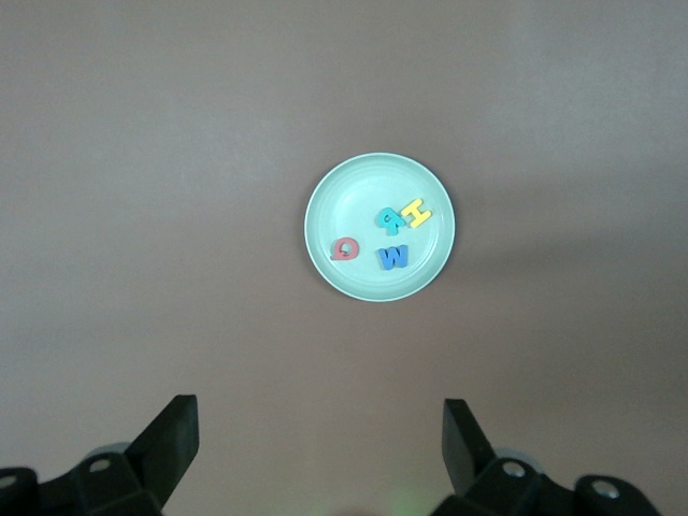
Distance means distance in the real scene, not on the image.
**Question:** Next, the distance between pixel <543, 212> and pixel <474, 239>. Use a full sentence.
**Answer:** The direct distance between pixel <543, 212> and pixel <474, 239> works out to 0.099m.

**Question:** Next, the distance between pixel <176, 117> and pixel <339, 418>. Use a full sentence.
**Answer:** The direct distance between pixel <176, 117> and pixel <339, 418> works out to 0.494m.

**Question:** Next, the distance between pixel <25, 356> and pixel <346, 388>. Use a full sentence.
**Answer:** The direct distance between pixel <25, 356> and pixel <346, 388> works out to 0.497m.

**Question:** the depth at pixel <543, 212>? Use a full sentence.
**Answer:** The estimated depth of pixel <543, 212> from the camera is 0.567m.

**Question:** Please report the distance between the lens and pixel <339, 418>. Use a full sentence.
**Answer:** The camera is separated from pixel <339, 418> by 0.644m.

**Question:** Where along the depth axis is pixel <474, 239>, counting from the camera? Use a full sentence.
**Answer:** Pixel <474, 239> lies at roughly 0.577m from the camera.

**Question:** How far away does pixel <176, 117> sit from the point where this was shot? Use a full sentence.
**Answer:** Measured from the camera, pixel <176, 117> is 0.555m away.

